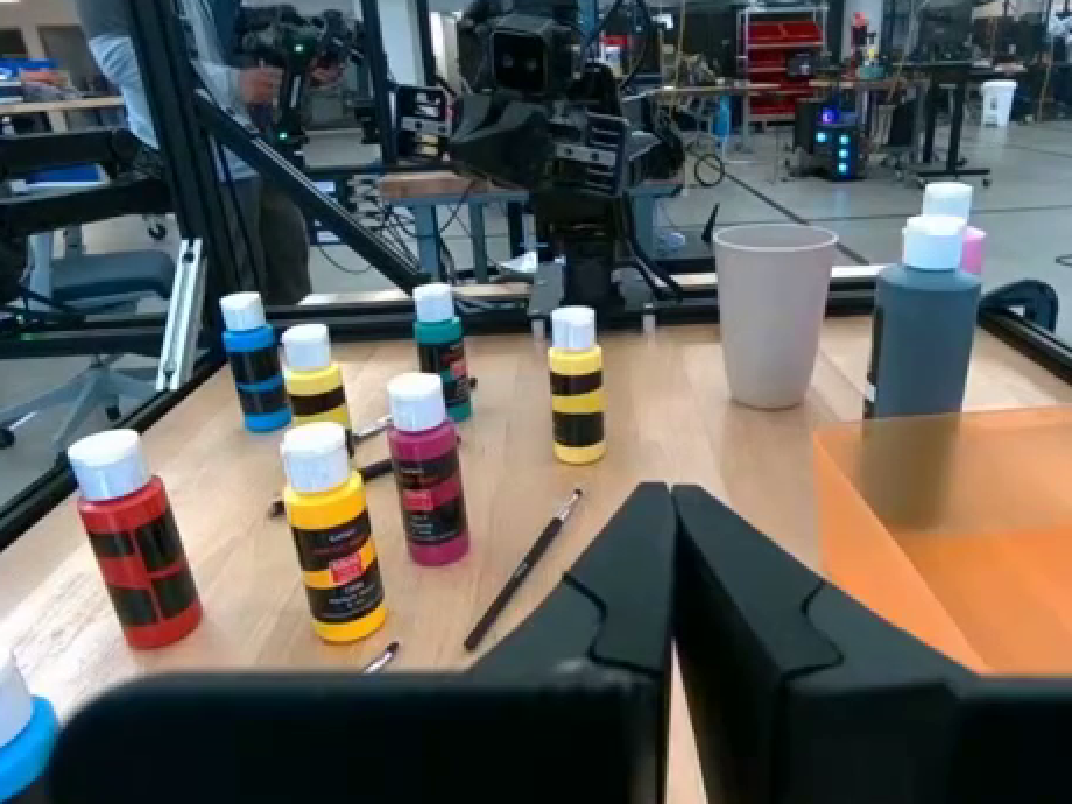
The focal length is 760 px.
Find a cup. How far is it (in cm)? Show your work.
Position in the image: (770, 318)
Edge pixels: (776, 224), (776, 408)
Apparent size = 408 - 224 = 184 px
Real size: about 13.9 cm
Depth = focal length * real size / apparent size = 760 * 13.9 / 184 = 57.4 cm
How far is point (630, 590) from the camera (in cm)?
7.2
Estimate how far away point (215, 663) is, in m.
0.34
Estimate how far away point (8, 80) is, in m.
4.39
